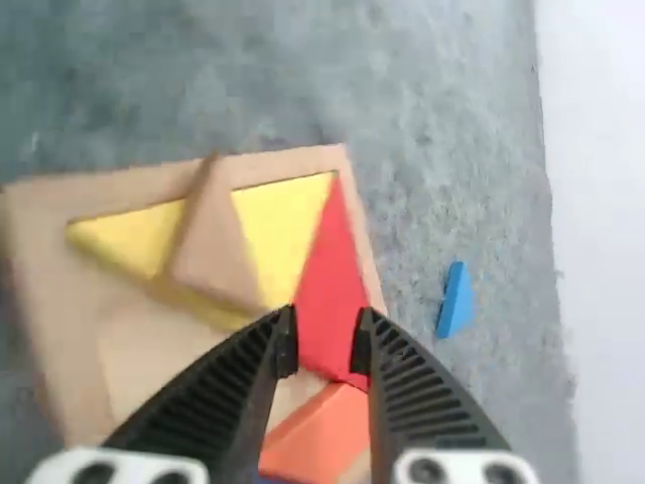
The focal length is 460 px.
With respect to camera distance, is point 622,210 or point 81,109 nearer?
point 81,109

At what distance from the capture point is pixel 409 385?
3.75 inches

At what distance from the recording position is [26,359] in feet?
0.34

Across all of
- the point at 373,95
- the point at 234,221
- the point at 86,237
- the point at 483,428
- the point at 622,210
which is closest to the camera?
the point at 483,428

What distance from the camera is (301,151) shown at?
17.3cm

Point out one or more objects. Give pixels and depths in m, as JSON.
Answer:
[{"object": "red triangle", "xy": [328, 266], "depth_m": 0.174}]

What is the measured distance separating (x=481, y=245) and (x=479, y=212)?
0.02m

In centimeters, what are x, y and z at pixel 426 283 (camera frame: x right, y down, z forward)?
(6.0, 2.5, 25.3)

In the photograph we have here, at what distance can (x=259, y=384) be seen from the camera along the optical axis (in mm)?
99

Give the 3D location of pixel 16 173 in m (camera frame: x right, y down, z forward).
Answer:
(-0.070, -0.015, 0.107)

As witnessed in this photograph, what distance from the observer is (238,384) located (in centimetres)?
9.5

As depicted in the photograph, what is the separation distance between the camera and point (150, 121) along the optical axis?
13.7cm

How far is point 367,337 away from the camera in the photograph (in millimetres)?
114

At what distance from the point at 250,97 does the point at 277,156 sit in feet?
0.09

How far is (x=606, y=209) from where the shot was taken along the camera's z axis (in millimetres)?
429

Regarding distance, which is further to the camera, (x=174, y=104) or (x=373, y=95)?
(x=373, y=95)

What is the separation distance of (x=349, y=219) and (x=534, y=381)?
10.15 inches

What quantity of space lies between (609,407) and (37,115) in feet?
1.59
